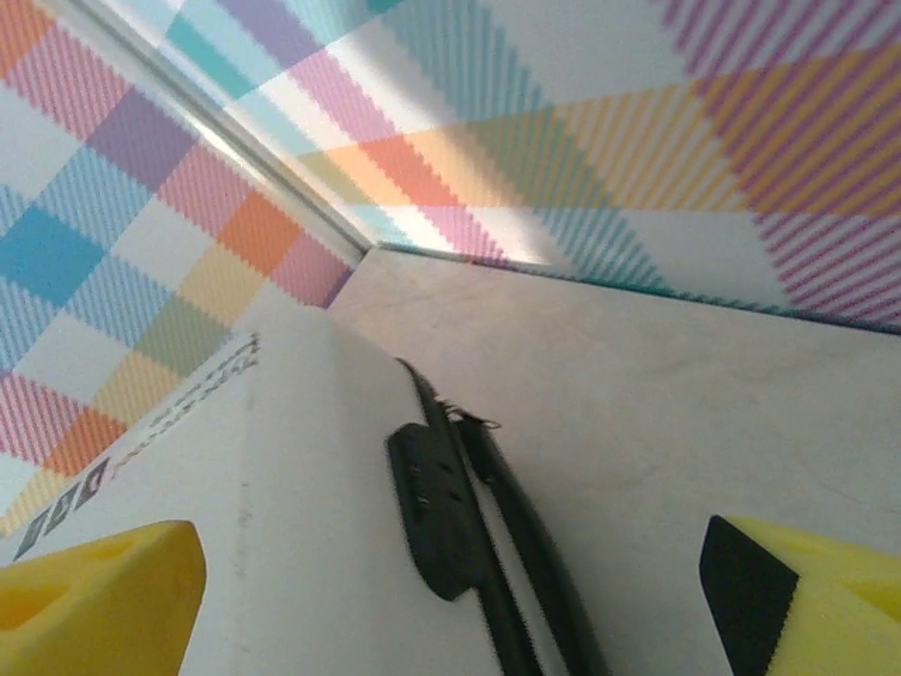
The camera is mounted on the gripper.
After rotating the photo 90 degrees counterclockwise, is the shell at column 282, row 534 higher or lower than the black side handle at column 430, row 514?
lower
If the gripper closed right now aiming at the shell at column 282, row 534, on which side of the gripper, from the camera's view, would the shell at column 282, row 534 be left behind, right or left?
left
